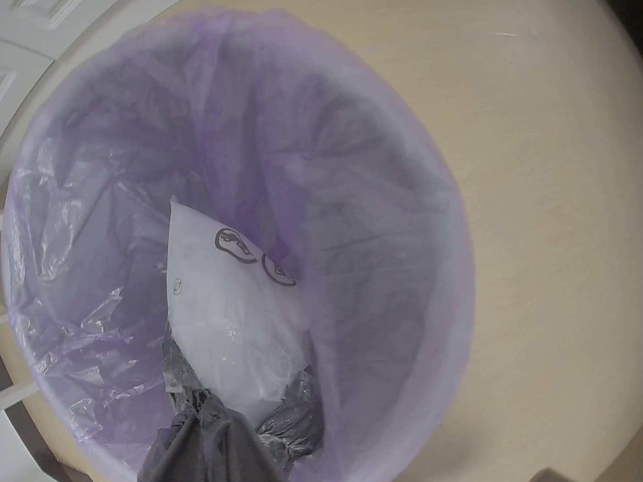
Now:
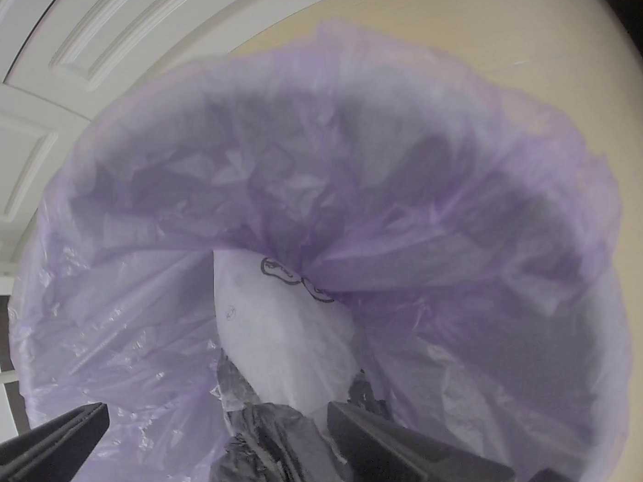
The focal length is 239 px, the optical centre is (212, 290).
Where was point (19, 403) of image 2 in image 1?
out of view
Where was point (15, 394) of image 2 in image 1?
out of view
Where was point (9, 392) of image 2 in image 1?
out of view
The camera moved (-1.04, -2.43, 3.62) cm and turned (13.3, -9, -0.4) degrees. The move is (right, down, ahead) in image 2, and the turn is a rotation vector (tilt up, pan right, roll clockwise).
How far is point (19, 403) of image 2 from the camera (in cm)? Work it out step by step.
Match in image 1: out of view, so can't triangulate
Depth by eye ≈ 79.1 cm
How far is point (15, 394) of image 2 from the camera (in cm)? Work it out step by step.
Match in image 1: out of view, so can't triangulate
Depth by eye ≈ 79.4 cm
